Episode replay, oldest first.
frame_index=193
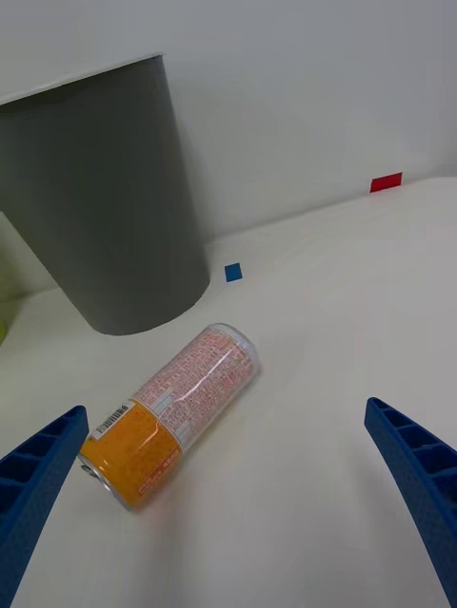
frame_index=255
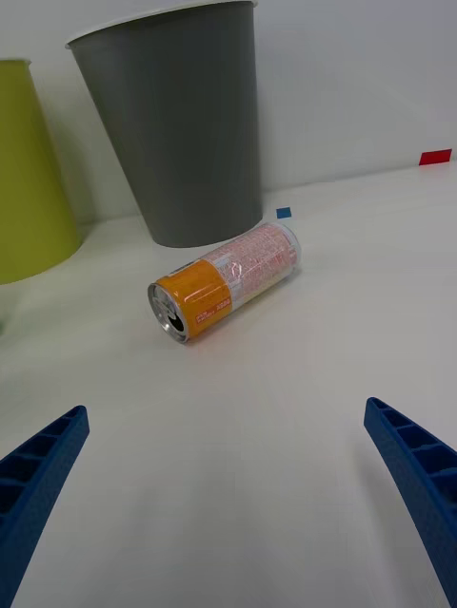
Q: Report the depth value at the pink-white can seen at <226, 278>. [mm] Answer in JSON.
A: {"estimate_mm": 290}
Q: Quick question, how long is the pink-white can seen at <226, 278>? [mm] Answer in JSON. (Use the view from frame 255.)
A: {"estimate_mm": 136}
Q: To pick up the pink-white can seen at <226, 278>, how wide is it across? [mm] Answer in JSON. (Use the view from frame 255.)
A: {"estimate_mm": 51}
